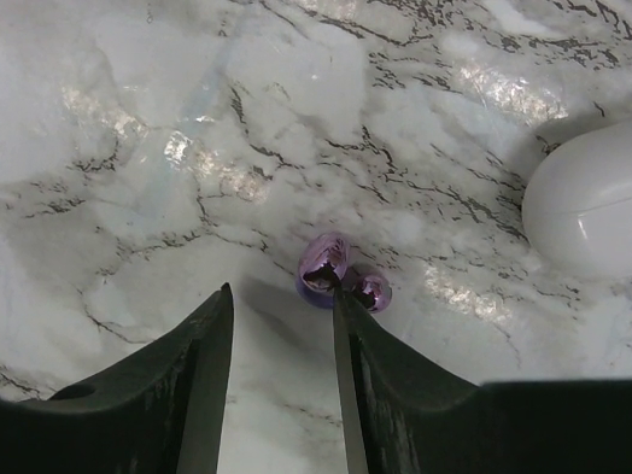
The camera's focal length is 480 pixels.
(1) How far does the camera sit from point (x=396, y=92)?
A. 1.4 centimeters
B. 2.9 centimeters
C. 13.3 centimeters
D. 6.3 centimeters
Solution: C. 13.3 centimeters
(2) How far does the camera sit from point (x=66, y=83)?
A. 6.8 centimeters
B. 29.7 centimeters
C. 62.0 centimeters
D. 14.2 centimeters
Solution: D. 14.2 centimeters
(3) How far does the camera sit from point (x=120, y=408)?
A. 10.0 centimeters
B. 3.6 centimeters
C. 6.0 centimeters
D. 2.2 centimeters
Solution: C. 6.0 centimeters
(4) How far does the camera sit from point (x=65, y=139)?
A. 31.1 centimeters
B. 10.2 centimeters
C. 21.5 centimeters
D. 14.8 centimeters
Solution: D. 14.8 centimeters
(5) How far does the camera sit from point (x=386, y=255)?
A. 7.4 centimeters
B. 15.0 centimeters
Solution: B. 15.0 centimeters
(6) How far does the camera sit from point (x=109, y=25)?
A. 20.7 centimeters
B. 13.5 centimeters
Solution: B. 13.5 centimeters
